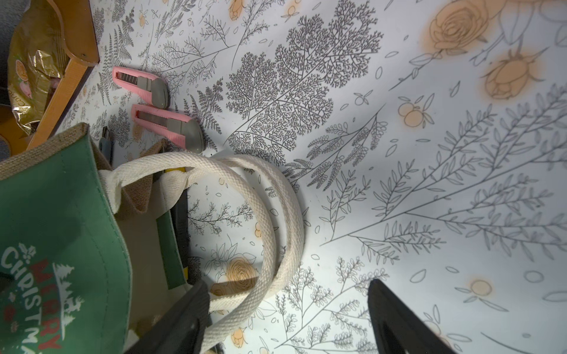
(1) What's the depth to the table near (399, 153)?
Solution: 13.0 cm
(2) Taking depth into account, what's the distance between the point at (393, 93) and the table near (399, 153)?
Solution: 3.8 cm
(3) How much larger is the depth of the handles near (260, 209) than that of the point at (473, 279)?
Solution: 5.7 cm
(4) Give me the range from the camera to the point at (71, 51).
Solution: 32.3 cm
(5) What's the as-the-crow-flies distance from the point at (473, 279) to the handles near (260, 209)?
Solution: 14.3 cm
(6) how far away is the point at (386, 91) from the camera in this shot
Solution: 13.3 cm
